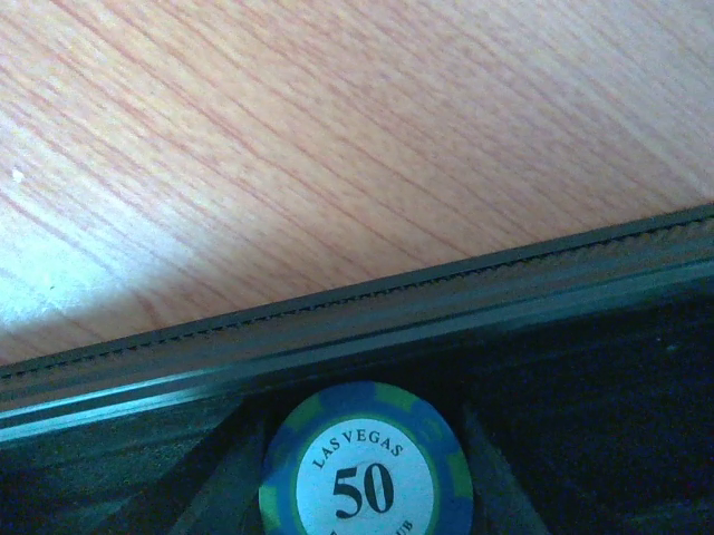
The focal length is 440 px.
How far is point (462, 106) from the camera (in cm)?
8.6
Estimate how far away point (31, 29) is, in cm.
8.1
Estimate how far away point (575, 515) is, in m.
0.051
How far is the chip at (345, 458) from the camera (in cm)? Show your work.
Actual size: about 3.7 cm
Edges: (266, 458), (464, 458)
Apparent size = 464 - 266 = 198 px
Depth = focal length * actual size / apparent size = 440 * 3.7 / 198 = 8.2 cm
